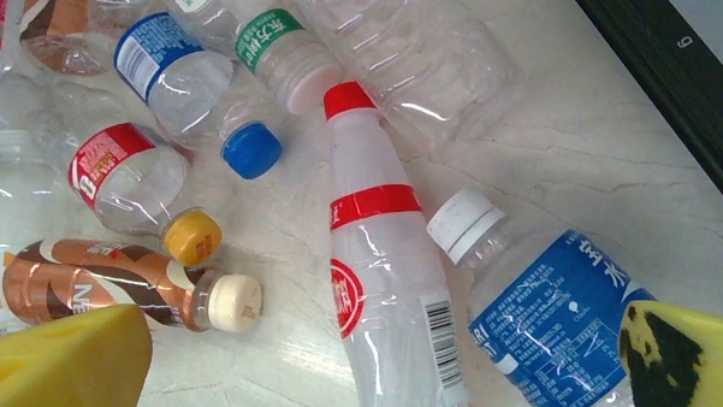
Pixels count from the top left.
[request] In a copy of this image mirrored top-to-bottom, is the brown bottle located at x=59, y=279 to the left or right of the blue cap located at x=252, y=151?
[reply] left
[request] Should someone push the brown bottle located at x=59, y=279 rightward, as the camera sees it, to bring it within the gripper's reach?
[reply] yes
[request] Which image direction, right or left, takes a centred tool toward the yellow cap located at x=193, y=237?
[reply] left
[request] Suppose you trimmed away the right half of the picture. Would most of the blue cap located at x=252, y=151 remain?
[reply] yes
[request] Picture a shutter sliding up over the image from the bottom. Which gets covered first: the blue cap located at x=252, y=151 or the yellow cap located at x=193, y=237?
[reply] the yellow cap
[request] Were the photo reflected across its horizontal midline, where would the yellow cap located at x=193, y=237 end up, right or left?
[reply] left
